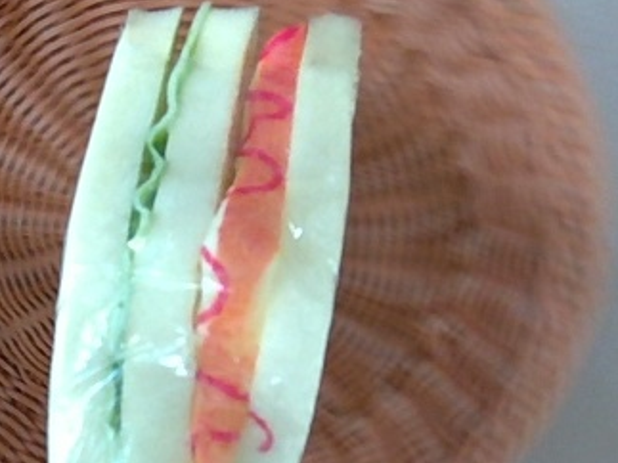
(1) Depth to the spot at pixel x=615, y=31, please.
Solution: ~28.5 cm
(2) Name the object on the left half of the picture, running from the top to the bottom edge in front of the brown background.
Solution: A wrapped sandwich
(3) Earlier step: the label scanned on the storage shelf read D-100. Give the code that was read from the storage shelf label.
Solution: D-100
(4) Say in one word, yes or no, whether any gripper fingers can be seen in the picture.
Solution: No
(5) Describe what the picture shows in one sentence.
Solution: A sandwich in clear wrapping, with green and orange-red fillings, lies over a round brown woven basket on a pale grey surface.
